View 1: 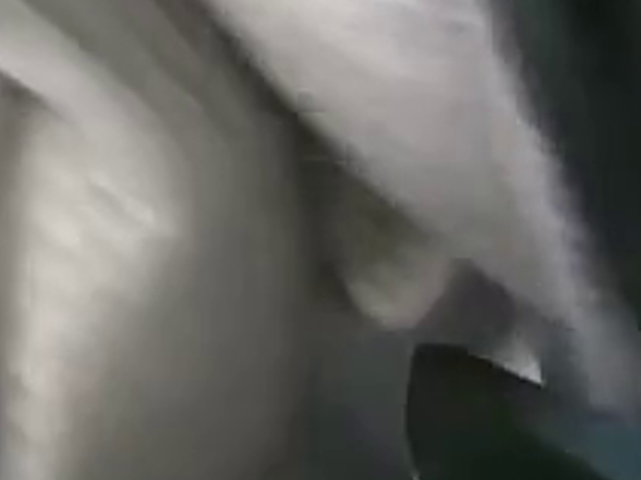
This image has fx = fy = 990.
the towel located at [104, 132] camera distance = 98 mm
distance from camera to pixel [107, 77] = 96 mm
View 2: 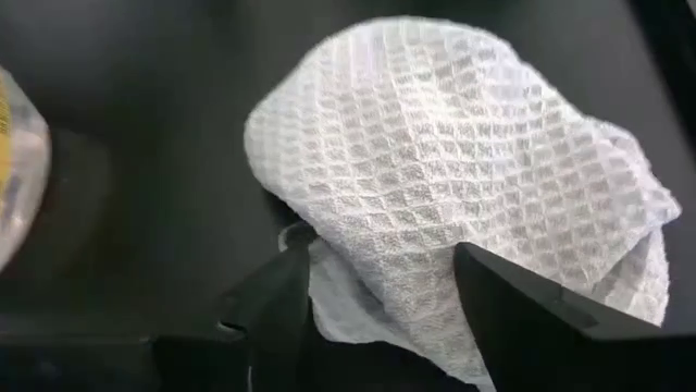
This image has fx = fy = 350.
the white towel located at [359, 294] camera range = 135 mm
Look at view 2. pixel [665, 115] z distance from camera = 202 mm
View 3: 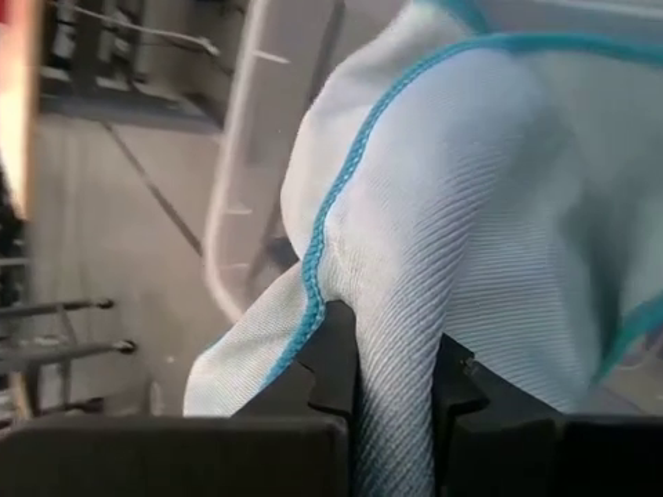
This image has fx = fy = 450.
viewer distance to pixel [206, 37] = 2202 mm
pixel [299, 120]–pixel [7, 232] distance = 7078 mm
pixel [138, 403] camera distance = 3201 mm
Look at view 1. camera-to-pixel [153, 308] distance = 107 mm
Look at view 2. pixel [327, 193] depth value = 120 mm
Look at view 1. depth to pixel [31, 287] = 108 mm
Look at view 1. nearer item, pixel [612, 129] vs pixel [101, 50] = pixel [101, 50]
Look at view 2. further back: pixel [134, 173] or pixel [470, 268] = pixel [134, 173]
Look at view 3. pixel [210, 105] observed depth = 2211 mm
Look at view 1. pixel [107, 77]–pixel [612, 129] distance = 345 mm
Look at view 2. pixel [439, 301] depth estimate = 113 mm
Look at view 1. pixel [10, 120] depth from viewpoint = 102 mm
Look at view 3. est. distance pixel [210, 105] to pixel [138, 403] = 2230 mm
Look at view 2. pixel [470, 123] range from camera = 128 mm
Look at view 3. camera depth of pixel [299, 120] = 259 mm
